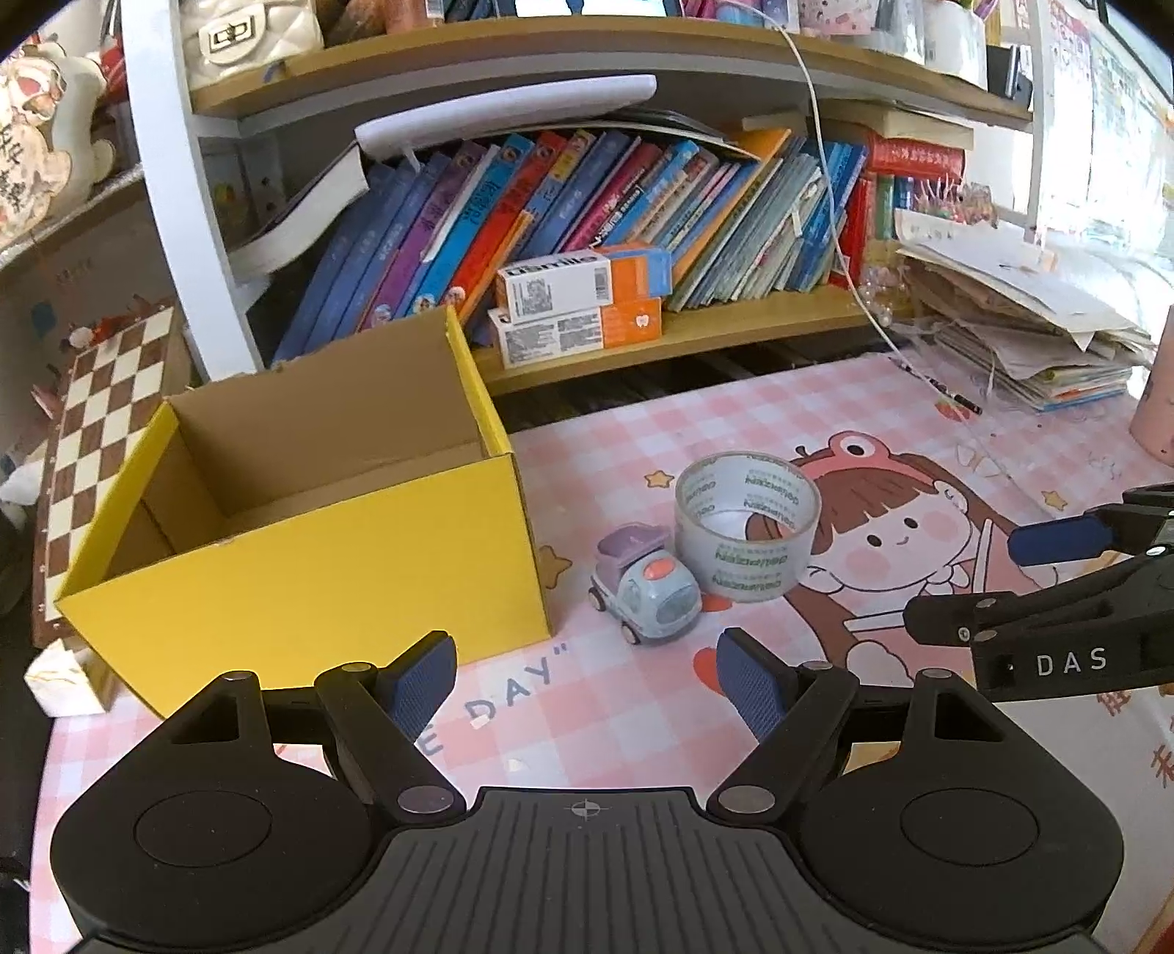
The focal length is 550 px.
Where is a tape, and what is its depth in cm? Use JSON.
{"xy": [723, 492], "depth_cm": 34.0}
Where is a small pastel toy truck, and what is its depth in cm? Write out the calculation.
Position in the image: (642, 584)
Edge pixels: (612, 531), (667, 639)
Span in the image = sqrt((667 - 612)**2 + (639 - 531)**2) = 121 px
True span ~ 6.2 cm
Depth = focal length * true span / span in the image = 550 * 6.2 / 121 = 28.2 cm
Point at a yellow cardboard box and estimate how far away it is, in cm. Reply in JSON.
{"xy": [291, 521], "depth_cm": 18.9}
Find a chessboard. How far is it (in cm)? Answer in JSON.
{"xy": [156, 359], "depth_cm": 32.8}
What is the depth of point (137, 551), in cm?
24.5
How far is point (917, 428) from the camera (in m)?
0.407
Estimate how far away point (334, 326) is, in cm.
42.5
